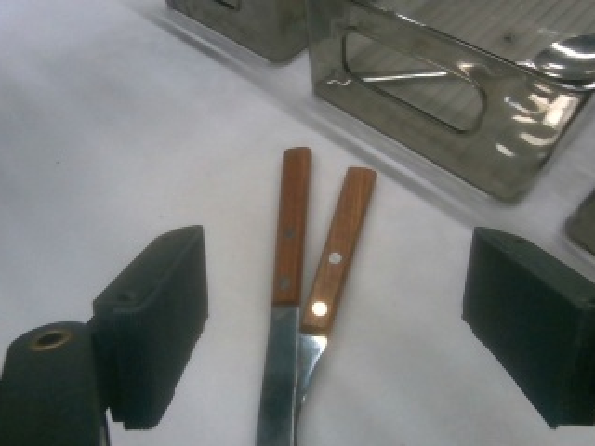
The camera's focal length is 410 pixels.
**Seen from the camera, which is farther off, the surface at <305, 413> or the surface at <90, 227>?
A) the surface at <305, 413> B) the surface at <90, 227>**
B

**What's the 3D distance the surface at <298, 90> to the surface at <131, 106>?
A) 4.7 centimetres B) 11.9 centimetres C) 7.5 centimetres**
B

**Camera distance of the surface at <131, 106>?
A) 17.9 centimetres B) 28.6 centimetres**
B

